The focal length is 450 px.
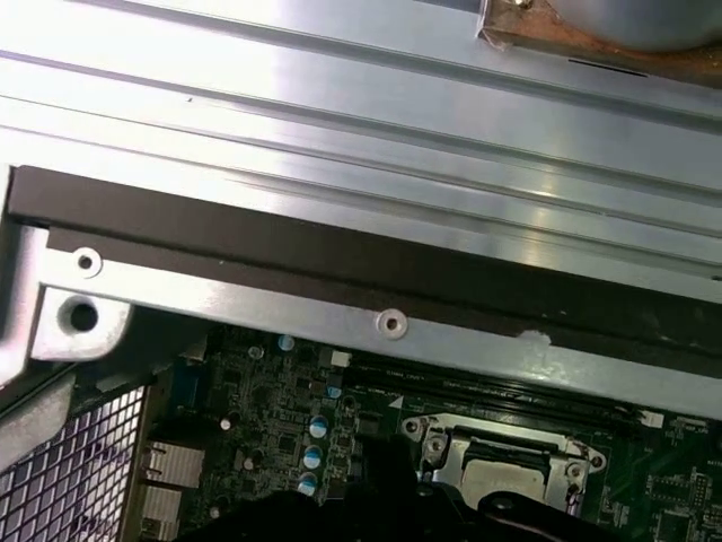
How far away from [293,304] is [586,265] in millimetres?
222

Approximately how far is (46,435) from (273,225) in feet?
0.206

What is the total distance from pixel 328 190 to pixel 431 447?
14.2 centimetres

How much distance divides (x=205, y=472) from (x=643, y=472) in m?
0.211

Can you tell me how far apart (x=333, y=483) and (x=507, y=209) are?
169mm

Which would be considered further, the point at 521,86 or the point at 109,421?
the point at 521,86

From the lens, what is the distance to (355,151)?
0.806 feet

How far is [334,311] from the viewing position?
0.233ft

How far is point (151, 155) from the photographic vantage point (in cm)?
24.4

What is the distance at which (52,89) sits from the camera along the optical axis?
0.241 m

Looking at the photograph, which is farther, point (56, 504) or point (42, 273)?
point (56, 504)

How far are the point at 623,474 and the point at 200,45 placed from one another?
314mm

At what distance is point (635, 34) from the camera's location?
0.229 m

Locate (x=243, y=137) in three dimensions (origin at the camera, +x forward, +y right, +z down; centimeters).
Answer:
(24.5, -6.3, -7.6)

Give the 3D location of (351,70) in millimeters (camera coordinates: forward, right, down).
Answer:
(244, -4, -112)

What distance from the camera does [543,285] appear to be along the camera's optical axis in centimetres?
7.0

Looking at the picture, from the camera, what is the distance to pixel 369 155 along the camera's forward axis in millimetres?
246

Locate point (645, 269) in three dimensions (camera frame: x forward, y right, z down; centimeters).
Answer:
(24.7, 16.0, -0.4)

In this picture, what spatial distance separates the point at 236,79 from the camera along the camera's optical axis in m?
0.244

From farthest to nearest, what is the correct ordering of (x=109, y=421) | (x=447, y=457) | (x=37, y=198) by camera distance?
(x=447, y=457)
(x=109, y=421)
(x=37, y=198)

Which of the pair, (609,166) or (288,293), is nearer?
(288,293)

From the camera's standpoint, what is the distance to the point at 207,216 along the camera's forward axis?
0.229 feet

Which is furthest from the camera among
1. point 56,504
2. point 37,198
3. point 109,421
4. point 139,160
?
point 139,160
